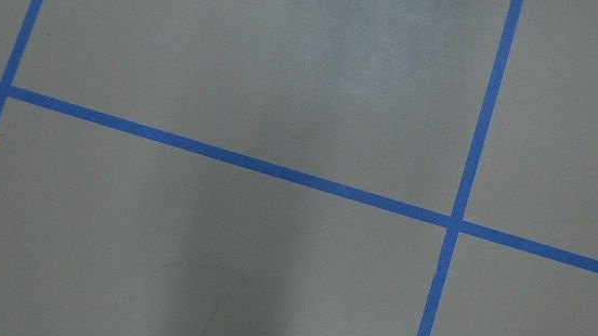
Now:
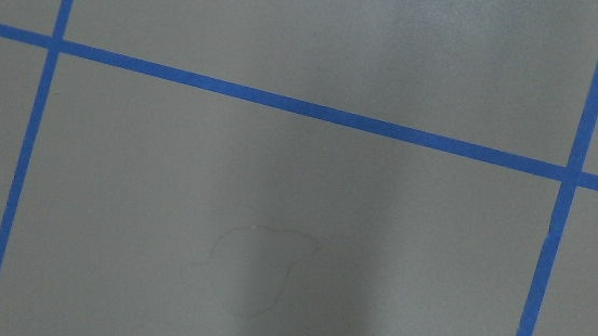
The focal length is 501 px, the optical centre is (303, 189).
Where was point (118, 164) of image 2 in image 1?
[59, 202]
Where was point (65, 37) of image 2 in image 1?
[13, 83]
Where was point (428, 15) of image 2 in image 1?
[342, 86]
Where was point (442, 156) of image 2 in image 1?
[352, 204]
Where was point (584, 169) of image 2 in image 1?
[464, 218]
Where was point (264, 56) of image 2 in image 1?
[201, 112]
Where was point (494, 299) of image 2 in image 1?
[393, 327]
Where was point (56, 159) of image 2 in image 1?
out of view
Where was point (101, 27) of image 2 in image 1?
[49, 76]
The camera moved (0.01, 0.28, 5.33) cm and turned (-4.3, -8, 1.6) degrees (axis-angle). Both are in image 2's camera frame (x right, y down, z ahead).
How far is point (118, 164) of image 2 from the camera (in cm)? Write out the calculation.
In image 1: (59, 202)
Lens distortion: small
Without the rotation = (59, 202) rotated by (4.3, 8, -1.6) degrees = (140, 170)
Parallax in x = 140 - 118 = 22 px
Pixels from centre = 140 - 303 = -163 px
Depth = (focal length · move right - pixels from centre · move ahead) / parallax = (501 · 0.01 - (-163) · 5.33) / 22 = (5.01 - (-868.79)) / 22 = 873.8 / 22 = 39.7 cm
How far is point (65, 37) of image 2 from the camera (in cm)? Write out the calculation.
In image 1: (13, 83)
Lens distortion: small
Without the rotation = (13, 83) rotated by (4.3, 8, -1.6) degrees = (93, 58)
Parallax in x = 93 - 65 = 28 px
Pixels from centre = 93 - 303 = -210 px
Depth = (focal length · move right - pixels from centre · move ahead) / parallax = (501 · 0.01 - (-210) · 5.33) / 28 = (5.01 - (-1119.3)) / 28 = 1124.31 / 28 = 40.2 cm
